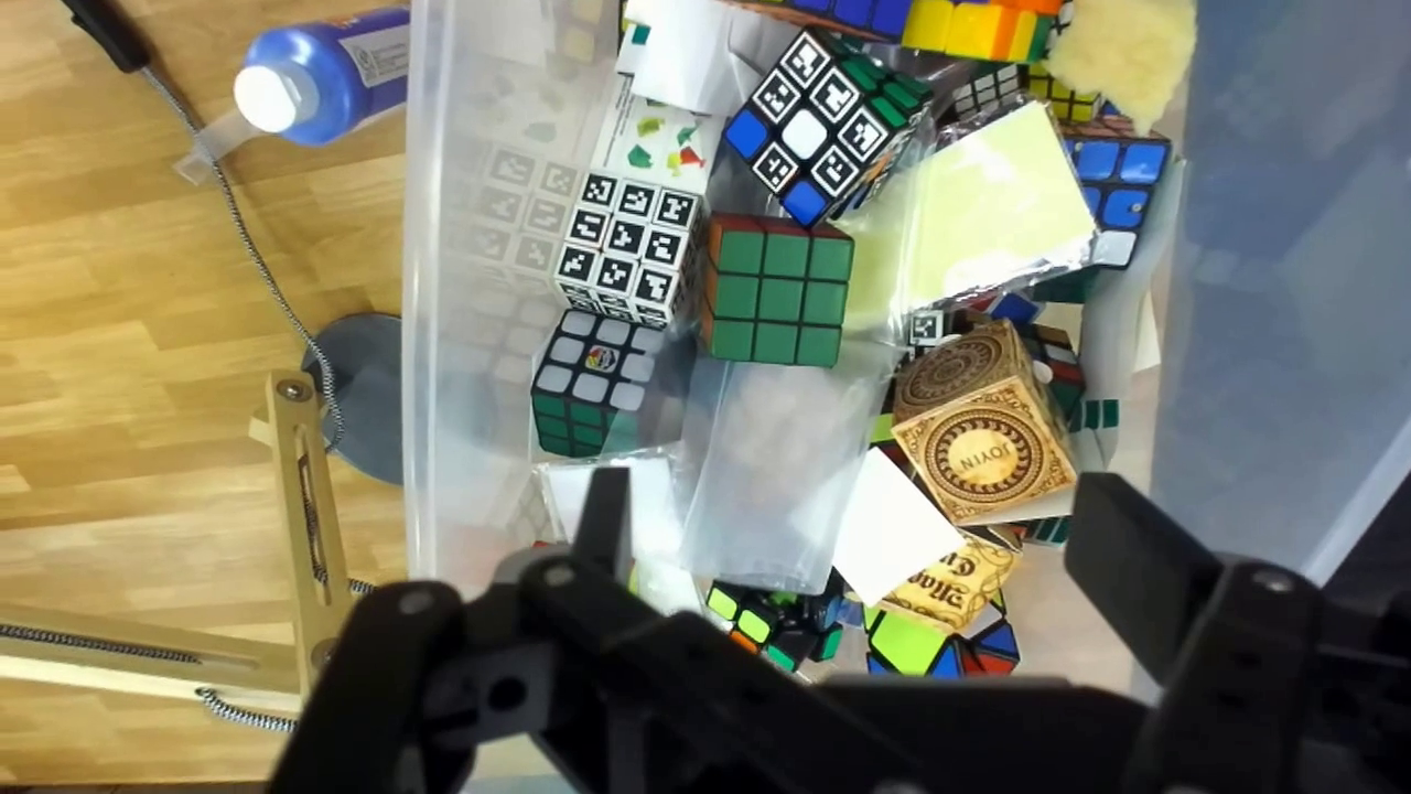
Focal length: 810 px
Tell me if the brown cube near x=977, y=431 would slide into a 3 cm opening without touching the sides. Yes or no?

no

